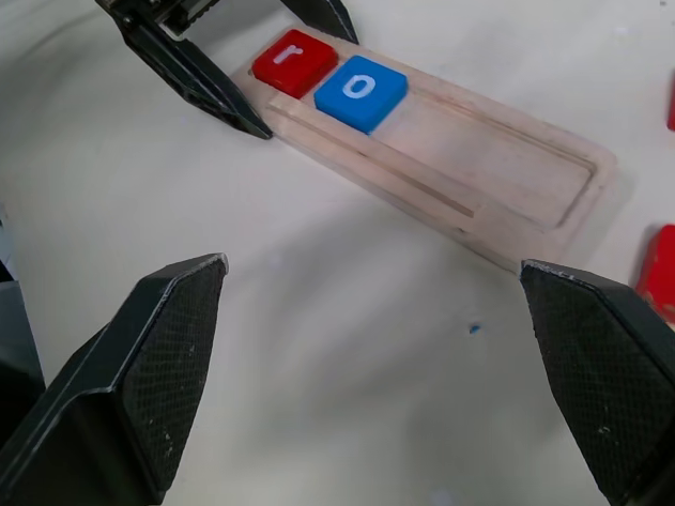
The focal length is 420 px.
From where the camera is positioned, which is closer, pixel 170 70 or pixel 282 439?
pixel 282 439

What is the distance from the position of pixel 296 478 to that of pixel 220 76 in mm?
171

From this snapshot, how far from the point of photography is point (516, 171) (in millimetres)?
164

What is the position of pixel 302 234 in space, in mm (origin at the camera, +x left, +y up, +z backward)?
(14, 7, -171)

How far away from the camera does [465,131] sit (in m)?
0.177

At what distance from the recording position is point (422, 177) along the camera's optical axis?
0.168 metres

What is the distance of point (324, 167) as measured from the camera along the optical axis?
185 millimetres

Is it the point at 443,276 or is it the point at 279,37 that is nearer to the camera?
the point at 443,276

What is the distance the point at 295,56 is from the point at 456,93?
0.082 metres

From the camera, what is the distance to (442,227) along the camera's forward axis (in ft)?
0.527

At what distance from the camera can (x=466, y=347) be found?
0.138 meters

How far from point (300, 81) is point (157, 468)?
0.591 ft

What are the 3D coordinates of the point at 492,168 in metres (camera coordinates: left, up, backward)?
(-0.061, 0.033, -0.166)

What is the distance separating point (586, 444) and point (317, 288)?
10.2 centimetres

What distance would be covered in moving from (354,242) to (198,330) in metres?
0.091

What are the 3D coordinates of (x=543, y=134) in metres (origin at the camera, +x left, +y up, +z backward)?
(-0.082, 0.047, -0.167)

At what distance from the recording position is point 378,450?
129 millimetres

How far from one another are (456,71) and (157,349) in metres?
0.183

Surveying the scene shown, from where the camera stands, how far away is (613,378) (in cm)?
6.8

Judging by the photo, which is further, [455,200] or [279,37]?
[279,37]

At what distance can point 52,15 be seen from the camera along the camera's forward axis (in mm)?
289
